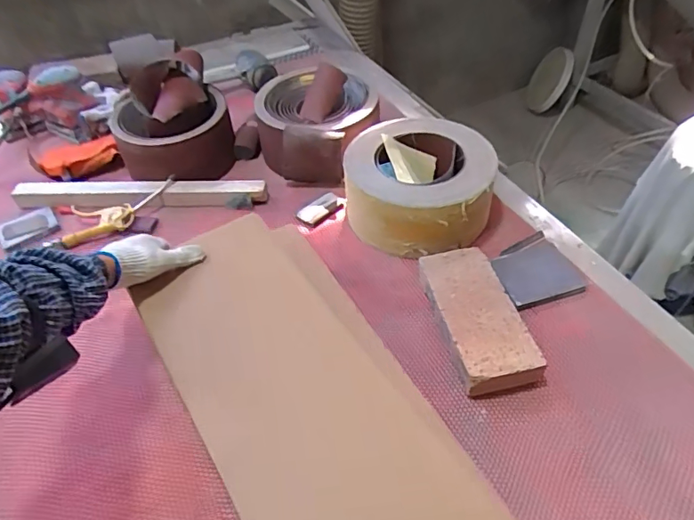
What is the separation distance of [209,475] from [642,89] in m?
2.560

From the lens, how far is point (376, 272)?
79.8 centimetres

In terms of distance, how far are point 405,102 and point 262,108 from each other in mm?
451

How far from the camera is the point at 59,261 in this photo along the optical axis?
1.671 ft

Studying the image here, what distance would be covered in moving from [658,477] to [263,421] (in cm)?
46.5

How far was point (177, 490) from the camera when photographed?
590 millimetres

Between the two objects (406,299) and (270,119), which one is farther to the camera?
(270,119)

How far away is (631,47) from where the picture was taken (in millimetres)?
2226

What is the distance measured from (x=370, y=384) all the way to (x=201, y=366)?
206 mm

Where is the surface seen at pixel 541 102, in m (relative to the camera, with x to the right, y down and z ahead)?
(0.920, -0.743, 2.353)

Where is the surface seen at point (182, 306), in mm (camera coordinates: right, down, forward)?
(-216, 61, 654)

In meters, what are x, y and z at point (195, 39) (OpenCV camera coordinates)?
(-0.445, -0.646, 1.458)

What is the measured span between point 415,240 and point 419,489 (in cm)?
36.8

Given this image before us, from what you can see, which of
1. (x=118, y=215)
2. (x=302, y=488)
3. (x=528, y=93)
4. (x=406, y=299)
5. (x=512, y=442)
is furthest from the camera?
(x=528, y=93)

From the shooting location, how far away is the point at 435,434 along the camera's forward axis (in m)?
0.563

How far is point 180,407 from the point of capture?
0.654 m

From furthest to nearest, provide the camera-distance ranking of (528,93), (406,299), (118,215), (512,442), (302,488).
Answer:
(528,93) > (118,215) > (406,299) > (512,442) > (302,488)

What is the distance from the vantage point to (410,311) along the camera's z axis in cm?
74.3

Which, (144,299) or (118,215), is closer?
(144,299)

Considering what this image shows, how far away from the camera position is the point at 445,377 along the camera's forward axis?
2.193ft

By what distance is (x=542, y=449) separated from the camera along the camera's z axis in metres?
0.609

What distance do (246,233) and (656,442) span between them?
603mm

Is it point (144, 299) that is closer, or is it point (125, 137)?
point (144, 299)
